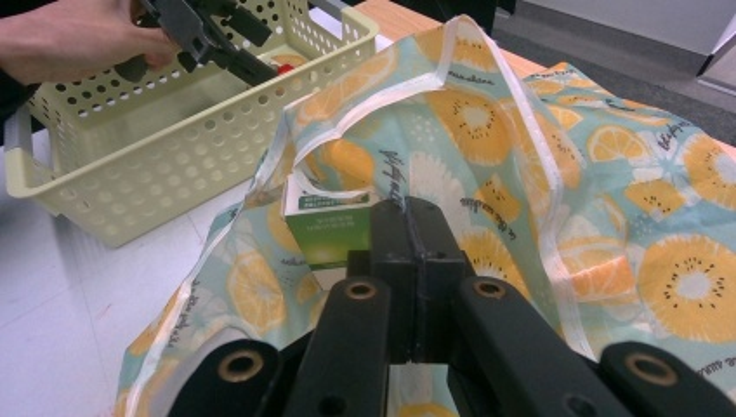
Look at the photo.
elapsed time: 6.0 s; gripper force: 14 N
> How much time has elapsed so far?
6.0 s
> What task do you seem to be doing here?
I seem to be packing items into a bag or taking them out of it.
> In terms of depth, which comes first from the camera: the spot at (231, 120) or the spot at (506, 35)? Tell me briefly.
The spot at (231, 120), by the look of it.
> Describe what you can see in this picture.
A black gripper is in front of an open fruit-patterned bag with a green and white box at its opening, while a hand holding a black device reaches over a pale yellow-green plastic basket on a white surface.
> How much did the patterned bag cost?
I can't tell from the photo.
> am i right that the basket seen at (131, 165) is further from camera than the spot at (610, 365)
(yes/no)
Yes
